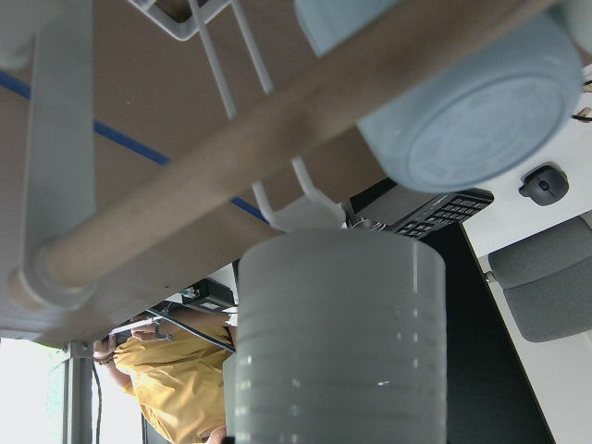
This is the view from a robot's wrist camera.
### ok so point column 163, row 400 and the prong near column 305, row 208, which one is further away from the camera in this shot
I'd go with point column 163, row 400.

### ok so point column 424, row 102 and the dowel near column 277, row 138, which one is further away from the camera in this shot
I'd go with point column 424, row 102.

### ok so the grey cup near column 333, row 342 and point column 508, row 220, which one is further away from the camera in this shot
I'd go with point column 508, row 220.

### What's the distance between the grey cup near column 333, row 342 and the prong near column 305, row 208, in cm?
They're about 4.9 cm apart.

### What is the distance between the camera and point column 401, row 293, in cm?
The depth is 11.1 cm.

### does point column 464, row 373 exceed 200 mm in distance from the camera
yes

